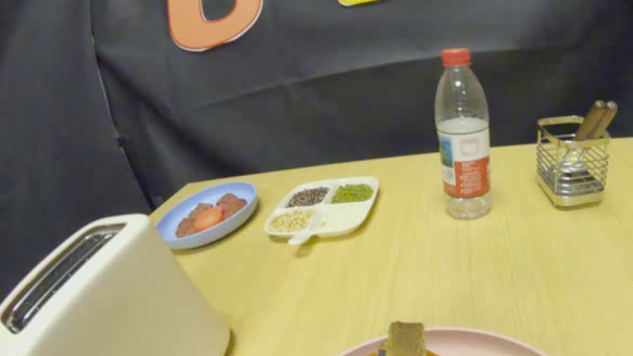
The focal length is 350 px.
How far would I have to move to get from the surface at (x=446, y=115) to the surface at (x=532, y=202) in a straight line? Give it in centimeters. 19.2 cm
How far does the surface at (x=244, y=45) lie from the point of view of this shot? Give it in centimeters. 79.0 cm
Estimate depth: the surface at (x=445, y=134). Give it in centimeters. 37.7 cm
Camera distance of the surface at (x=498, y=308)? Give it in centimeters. 25.8 cm
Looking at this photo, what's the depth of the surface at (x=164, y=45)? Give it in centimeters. 84.1 cm
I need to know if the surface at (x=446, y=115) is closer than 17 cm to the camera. no
